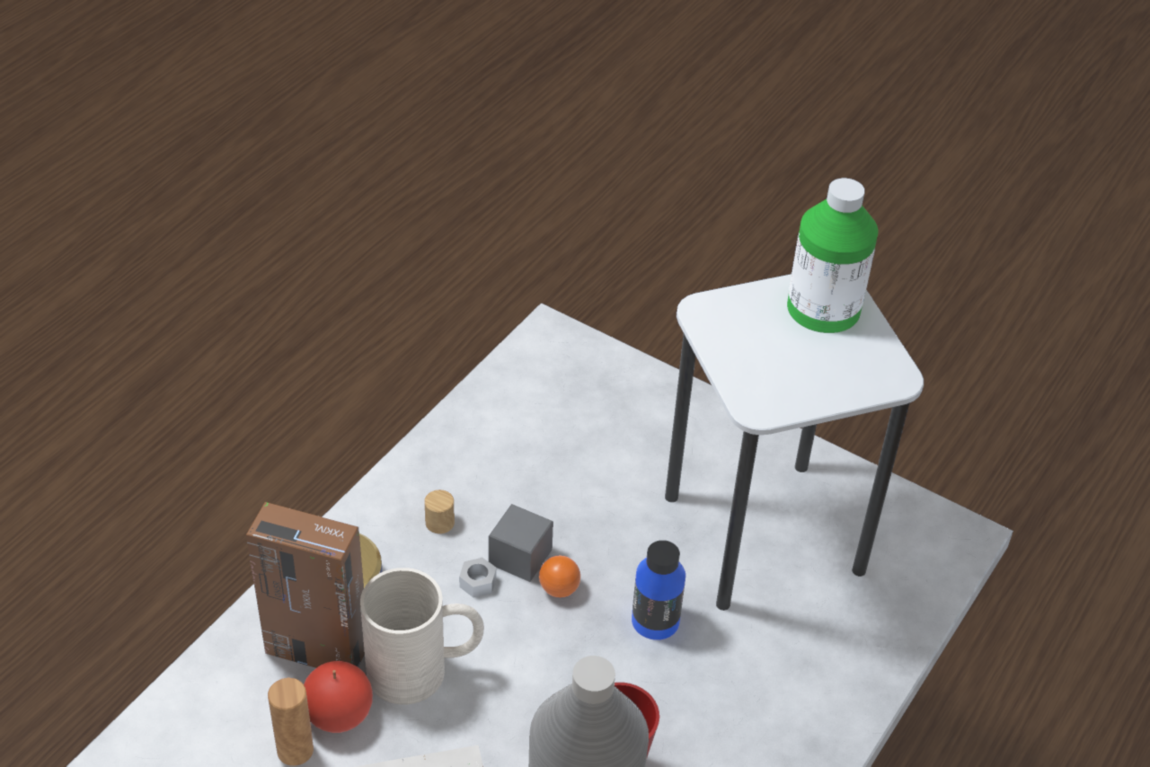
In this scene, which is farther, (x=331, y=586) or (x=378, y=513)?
(x=378, y=513)

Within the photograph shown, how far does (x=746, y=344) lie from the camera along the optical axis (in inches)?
58.55

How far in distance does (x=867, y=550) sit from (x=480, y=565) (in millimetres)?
373

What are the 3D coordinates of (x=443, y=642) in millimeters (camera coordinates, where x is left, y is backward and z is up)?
(118, -1511, -233)

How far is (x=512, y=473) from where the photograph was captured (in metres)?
1.722

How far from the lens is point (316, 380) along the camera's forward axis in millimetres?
2683

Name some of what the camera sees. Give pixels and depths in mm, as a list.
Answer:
- cylinder [439, 511]: 1638 mm
- box [307, 586]: 1457 mm

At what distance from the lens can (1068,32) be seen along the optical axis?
3464mm

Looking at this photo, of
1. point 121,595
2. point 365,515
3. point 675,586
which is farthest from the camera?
point 121,595

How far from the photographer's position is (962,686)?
231.6cm

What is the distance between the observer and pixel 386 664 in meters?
1.481

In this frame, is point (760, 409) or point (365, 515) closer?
point (760, 409)

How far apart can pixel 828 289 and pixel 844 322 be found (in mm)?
46

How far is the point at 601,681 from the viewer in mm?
1176

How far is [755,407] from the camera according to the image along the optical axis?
1.433 meters

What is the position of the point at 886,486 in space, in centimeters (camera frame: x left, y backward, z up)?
(-28.7, -155.0, -9.5)

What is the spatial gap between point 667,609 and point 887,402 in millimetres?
286

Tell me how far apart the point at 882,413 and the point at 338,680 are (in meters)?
1.412
